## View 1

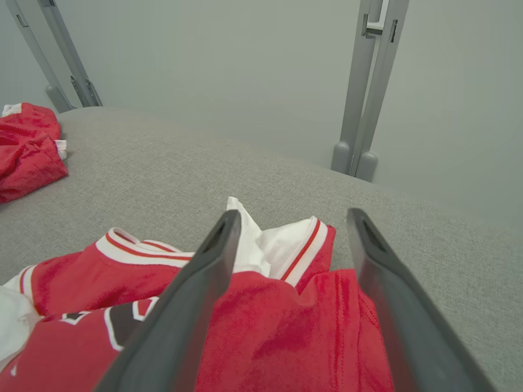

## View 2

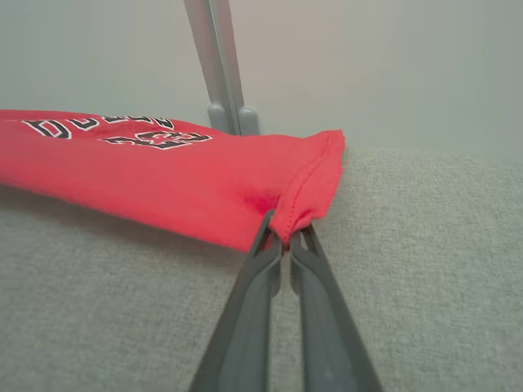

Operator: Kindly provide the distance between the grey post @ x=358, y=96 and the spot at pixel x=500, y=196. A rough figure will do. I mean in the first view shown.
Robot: 352 mm or so.
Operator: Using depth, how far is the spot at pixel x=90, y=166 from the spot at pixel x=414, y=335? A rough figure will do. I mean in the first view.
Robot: Best guess: 425 mm.
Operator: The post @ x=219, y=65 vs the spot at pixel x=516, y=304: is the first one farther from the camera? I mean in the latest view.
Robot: Yep
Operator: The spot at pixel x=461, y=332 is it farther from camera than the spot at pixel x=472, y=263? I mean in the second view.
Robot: Nope
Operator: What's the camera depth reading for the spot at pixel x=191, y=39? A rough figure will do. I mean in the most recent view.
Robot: Roughly 473 mm.
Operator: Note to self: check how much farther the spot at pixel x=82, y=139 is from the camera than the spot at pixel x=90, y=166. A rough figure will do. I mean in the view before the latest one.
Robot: Estimated 64 mm.
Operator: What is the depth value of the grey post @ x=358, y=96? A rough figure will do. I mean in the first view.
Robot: 546 mm, roughly.
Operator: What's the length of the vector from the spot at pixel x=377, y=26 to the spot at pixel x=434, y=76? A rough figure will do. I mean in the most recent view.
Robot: I get 129 mm.
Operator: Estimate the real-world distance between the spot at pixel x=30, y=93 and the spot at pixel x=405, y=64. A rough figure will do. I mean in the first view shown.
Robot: It's about 1147 mm.
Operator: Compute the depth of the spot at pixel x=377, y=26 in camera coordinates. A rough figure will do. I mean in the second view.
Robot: It's 390 mm away.
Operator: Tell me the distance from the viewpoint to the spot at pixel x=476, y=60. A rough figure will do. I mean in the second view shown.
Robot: Somewhere near 391 mm.
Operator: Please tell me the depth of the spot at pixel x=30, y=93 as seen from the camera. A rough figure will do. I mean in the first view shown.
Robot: The spot at pixel x=30, y=93 sits about 940 mm away.
